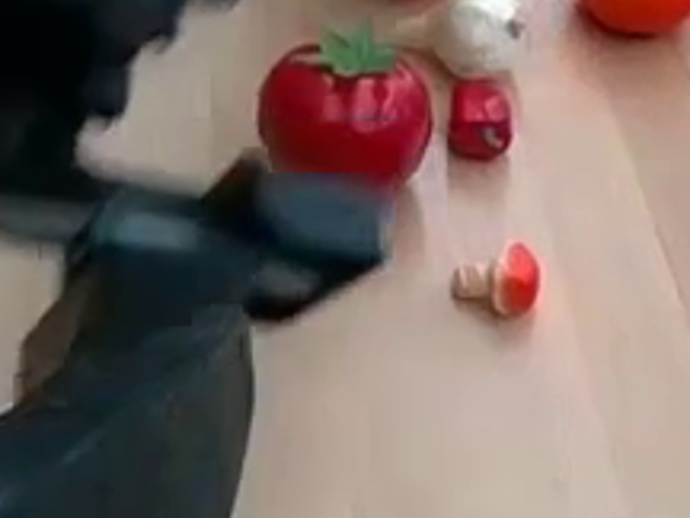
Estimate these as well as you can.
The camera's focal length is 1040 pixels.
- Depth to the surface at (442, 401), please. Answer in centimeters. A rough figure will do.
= 39
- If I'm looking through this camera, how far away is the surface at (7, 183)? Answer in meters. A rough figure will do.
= 0.21
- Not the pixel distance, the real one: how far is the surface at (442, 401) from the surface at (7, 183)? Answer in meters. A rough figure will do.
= 0.22
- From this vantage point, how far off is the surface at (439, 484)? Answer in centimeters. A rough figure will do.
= 37
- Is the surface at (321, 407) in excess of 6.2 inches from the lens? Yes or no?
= yes
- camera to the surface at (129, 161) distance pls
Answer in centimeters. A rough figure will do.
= 47
